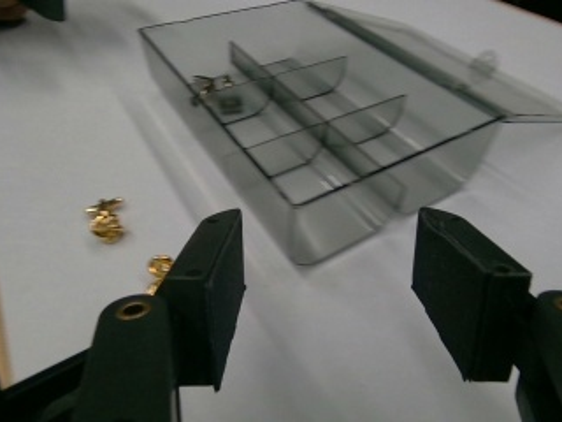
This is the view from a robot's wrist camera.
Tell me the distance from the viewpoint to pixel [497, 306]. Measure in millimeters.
69
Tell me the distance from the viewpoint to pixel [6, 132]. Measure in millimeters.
240
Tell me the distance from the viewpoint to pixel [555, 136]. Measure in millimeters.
247
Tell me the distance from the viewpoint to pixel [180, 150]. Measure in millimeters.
231
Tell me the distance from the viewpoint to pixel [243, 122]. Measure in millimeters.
248
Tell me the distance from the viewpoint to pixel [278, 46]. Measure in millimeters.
297
